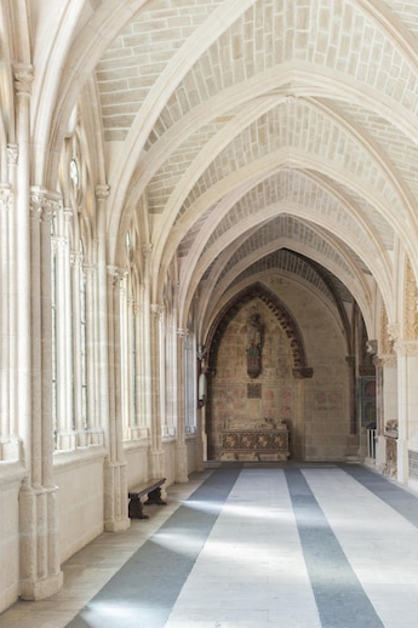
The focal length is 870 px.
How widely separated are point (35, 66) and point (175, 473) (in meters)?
10.8

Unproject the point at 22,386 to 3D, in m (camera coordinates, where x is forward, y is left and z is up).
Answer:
(6.51, 1.39, -0.54)

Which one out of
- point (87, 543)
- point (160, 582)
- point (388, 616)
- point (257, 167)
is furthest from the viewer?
point (257, 167)

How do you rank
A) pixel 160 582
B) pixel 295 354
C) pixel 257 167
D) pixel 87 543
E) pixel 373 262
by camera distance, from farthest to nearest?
pixel 295 354 → pixel 373 262 → pixel 257 167 → pixel 87 543 → pixel 160 582

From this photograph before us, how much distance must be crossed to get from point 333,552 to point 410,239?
7317 millimetres

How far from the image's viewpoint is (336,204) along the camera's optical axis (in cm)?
1709

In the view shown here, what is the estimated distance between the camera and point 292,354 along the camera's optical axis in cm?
2533

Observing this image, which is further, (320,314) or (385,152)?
(320,314)

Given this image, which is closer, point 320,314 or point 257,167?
point 257,167

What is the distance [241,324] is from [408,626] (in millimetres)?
20358

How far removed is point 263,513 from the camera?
11409 millimetres

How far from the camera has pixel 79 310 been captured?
927 cm

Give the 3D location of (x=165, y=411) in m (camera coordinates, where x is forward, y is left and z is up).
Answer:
(16.67, 0.83, -1.86)

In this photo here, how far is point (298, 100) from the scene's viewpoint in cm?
1266

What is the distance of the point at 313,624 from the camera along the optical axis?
544cm

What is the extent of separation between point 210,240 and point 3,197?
11412mm

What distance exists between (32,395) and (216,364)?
1912 centimetres

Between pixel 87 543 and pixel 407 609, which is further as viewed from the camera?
pixel 87 543

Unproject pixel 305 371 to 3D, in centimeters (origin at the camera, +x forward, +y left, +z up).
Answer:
(2502, -278, -165)

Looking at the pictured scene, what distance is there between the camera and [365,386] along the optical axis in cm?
2424

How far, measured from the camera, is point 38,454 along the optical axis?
6625mm

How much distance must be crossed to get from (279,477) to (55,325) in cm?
1009

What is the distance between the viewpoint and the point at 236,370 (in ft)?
84.0
